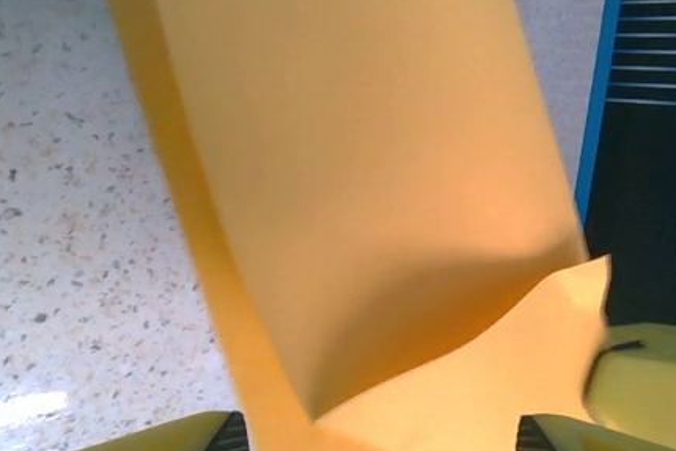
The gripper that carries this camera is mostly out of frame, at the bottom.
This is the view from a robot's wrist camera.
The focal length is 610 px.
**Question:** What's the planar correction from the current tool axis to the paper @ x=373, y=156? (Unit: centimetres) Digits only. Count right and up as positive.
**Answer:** [-0.2, 2.5]

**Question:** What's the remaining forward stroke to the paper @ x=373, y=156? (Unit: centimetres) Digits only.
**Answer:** 5.6

